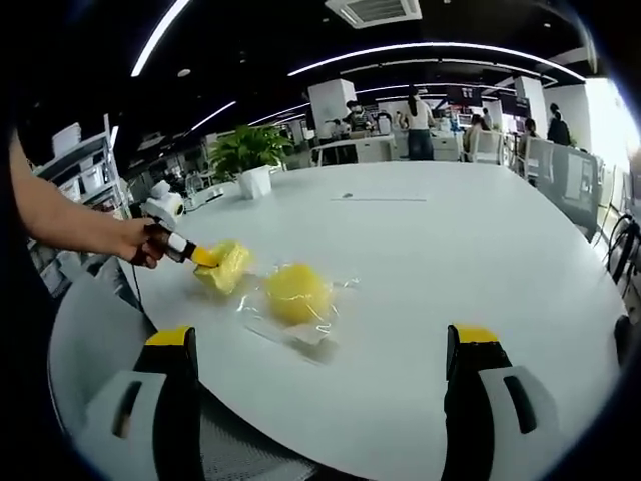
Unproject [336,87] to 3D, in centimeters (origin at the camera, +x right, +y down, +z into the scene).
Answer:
(33.3, -362.1, 419.0)

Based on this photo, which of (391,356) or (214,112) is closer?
(391,356)

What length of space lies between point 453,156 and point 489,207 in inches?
104.72

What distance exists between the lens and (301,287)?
0.254 m

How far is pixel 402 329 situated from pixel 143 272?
0.671m

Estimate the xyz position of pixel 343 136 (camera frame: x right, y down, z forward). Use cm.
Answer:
(44.9, -217.4, 420.4)

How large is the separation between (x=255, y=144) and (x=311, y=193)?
0.321m

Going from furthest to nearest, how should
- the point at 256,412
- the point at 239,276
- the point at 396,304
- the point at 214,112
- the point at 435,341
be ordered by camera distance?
the point at 214,112 → the point at 239,276 → the point at 396,304 → the point at 435,341 → the point at 256,412

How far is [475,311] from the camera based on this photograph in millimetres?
192

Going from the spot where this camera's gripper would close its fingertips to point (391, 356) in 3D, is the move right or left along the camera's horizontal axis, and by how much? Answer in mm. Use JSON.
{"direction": "right", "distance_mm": 57}

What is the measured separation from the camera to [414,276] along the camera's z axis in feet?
0.916

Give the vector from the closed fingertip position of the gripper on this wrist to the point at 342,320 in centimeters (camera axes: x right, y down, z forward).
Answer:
(1.2, 4.3, 11.0)

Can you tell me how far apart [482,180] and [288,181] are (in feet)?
3.017

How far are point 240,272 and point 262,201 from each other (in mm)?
536

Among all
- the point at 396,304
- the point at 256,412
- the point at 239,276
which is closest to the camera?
the point at 256,412

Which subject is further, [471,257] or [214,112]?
[214,112]

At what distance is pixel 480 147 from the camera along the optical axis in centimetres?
181.4

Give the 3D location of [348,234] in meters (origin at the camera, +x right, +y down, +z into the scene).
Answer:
(0.053, -0.005, 0.431)

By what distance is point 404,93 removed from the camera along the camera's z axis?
4.421 meters

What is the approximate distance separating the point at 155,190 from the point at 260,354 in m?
0.324

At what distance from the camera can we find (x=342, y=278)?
0.311m

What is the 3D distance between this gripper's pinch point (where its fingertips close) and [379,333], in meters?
0.108

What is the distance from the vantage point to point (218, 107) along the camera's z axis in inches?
163.85

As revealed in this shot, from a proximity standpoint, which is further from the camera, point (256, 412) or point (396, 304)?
point (396, 304)

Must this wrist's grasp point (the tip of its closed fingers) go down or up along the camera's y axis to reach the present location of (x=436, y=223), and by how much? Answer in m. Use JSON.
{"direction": "up", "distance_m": 0.083}

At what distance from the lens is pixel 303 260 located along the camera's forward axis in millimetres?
377

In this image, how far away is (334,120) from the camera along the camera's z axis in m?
4.419
